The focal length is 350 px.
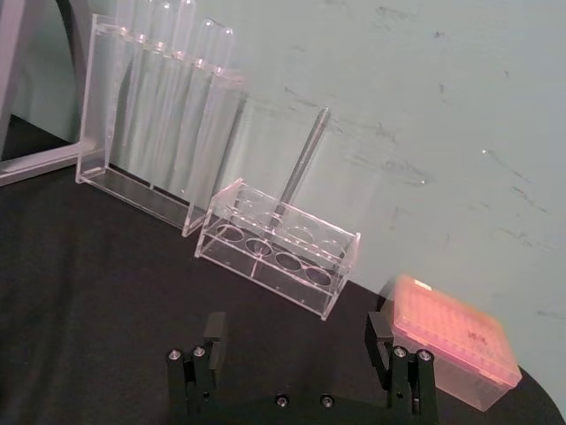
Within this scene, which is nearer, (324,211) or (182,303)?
(182,303)

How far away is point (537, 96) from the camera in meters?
0.316

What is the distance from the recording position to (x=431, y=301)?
36.4 centimetres

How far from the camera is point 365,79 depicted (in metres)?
0.353

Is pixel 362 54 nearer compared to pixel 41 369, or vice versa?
pixel 41 369

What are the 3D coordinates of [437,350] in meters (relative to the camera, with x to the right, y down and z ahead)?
(0.142, 0.125, 0.315)

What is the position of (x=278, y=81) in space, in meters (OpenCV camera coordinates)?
(-0.003, -0.144, 0.381)

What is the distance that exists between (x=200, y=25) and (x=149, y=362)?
30.2 centimetres

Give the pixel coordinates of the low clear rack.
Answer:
(279,243)

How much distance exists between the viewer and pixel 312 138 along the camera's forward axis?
39.2cm

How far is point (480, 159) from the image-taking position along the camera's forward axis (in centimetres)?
34.9

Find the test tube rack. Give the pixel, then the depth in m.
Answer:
(151, 116), 0.432 m

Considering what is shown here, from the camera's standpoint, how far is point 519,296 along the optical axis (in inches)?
15.32

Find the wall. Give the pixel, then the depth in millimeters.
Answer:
(424,106), 346 millimeters

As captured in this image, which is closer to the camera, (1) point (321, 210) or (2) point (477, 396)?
(2) point (477, 396)

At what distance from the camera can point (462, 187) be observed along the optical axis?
36.3 centimetres

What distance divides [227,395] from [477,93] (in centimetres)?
34.4

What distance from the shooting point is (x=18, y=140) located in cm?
45.3

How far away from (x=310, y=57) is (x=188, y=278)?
0.258 metres

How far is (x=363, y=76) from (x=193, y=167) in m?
0.234
